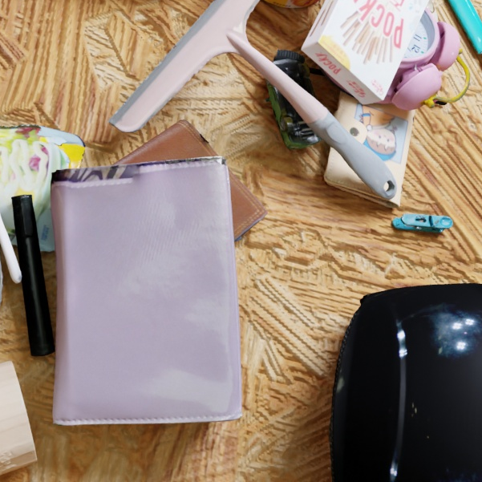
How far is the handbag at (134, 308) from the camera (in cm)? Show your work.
Edge pixels: (146, 162), (146, 423)
Actual span ≈ 20.6 cm
Span in the image = 423 - 162 = 261 px
Focal length ≈ 740 px
Distance from the camera = focal length × actual span / span in the image = 740 × 20.6 / 261 = 58.4 cm
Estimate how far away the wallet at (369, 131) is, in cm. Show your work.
Edge pixels: (382, 104), (365, 198)
Actual span ≈ 9.4 cm
Span in the image = √((382 - 365)² + (198 - 104)²) = 96 px
Distance from the camera = focal length × actual span / span in the image = 740 × 9.4 / 96 = 72.5 cm
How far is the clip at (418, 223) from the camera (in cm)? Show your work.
Edge pixels: (391, 221), (453, 225)
Actual span ≈ 5.9 cm
Span in the image = √((453 - 391)² + (225 - 221)²) = 62 px
Distance from the camera = focal length × actual span / span in the image = 740 × 5.9 / 62 = 70.4 cm
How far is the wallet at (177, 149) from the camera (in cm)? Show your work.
Edge pixels: (149, 140), (265, 215)
Actual span ≈ 12.4 cm
Span in the image = √((265 - 149)² + (215 - 140)²) = 138 px
Distance from the camera = focal length × actual span / span in the image = 740 × 12.4 / 138 = 66.5 cm
